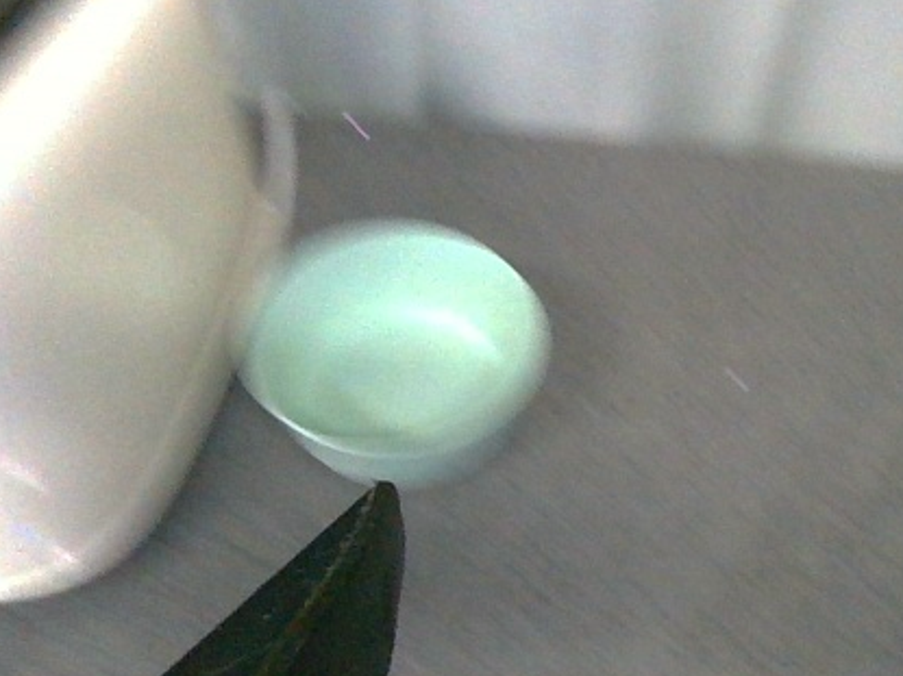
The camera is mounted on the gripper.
Please report the left/right offset of the toaster at pixel column 77, row 101 from the gripper.
A: 16 centimeters to the right
B: 16 centimeters to the left
=> B: 16 centimeters to the left
L/R offset to the mint-green bowl at pixel column 397, row 351 from the tips?
A: 10 centimeters to the right
B: 10 centimeters to the left
=> B: 10 centimeters to the left
How far does the hand have to reach forward to get level with the toaster at pixel column 77, row 101?
A: 19 centimeters
B: 43 centimeters
C: 29 centimeters
D: 64 centimeters
=> A: 19 centimeters
how far till the fingertips are even with the mint-green bowl at pixel column 397, row 351
A: 59 centimeters
B: 6 centimeters
C: 13 centimeters
D: 28 centimeters
=> D: 28 centimeters
